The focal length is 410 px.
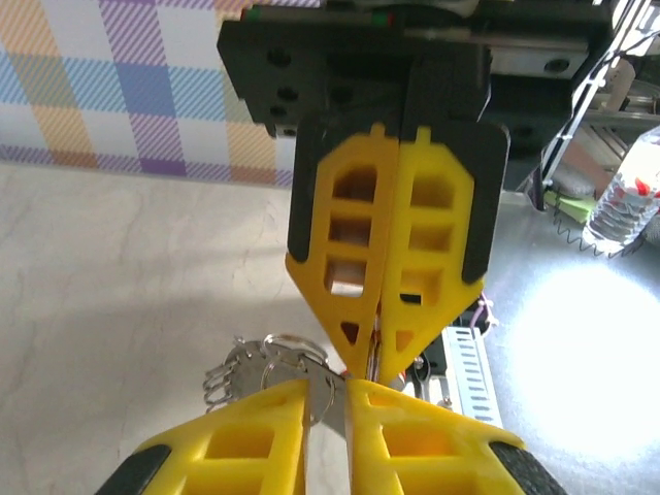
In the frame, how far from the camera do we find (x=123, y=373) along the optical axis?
43.3 centimetres

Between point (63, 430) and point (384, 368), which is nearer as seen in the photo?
point (384, 368)

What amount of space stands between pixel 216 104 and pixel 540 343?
61.8 cm

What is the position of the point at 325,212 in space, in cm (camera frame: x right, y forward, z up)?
(0.0, 10.3, 0.9)

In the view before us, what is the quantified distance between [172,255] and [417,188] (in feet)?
1.71

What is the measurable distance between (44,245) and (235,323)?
1.019 ft

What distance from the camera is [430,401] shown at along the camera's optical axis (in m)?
0.43

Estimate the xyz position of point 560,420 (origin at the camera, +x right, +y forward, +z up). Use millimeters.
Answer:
(253, 429, -183)

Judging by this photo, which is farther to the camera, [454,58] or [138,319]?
[138,319]

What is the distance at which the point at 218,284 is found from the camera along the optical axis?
0.54m

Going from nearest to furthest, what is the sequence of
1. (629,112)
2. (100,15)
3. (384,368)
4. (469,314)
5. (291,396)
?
(291,396), (384,368), (469,314), (100,15), (629,112)

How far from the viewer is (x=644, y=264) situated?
0.61 meters

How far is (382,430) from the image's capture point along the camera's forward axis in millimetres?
68

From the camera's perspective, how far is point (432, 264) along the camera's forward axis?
0.332 ft

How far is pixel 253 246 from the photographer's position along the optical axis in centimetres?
59.3

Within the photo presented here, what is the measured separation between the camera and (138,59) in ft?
2.15

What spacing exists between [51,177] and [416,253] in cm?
77.2

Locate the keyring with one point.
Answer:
[263,366]
